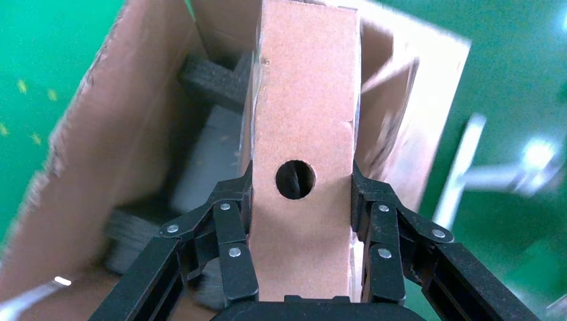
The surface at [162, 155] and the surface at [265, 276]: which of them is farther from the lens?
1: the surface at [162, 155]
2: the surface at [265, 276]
1
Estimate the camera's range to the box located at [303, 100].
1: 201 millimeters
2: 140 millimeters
2
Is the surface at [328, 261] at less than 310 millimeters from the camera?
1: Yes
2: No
1
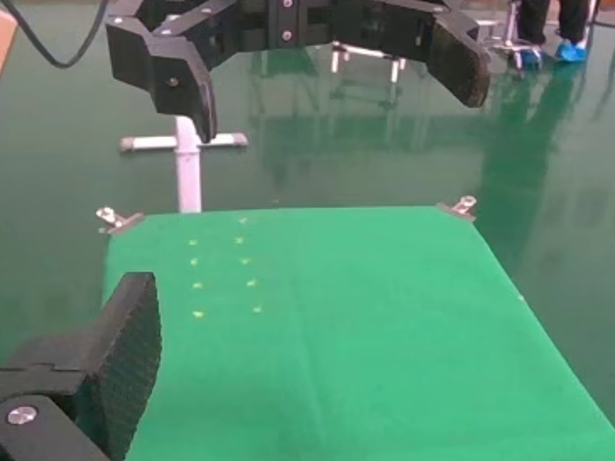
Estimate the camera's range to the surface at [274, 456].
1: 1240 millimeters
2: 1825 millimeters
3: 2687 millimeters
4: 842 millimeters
4
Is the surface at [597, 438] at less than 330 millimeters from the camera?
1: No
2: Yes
1
